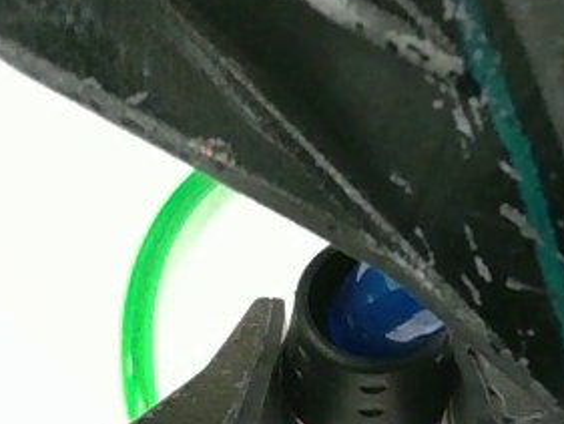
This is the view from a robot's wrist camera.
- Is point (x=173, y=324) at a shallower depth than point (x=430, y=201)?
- no
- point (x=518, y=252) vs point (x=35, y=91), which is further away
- point (x=35, y=91)
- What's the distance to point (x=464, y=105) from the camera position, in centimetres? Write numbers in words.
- six centimetres
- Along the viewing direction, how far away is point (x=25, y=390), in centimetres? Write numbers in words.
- thirty-four centimetres
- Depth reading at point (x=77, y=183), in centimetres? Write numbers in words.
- thirty-nine centimetres
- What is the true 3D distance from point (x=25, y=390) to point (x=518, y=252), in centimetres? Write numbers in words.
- thirty-one centimetres
